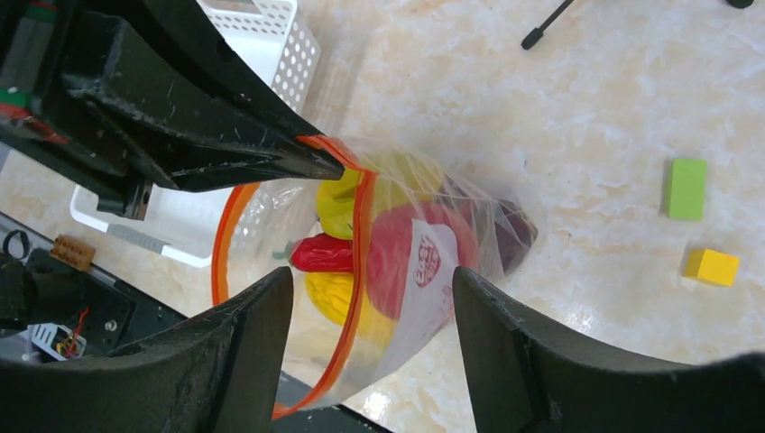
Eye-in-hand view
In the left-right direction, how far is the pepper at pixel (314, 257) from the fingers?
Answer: left 38 millimeters
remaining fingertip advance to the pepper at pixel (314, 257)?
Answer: 58 millimeters
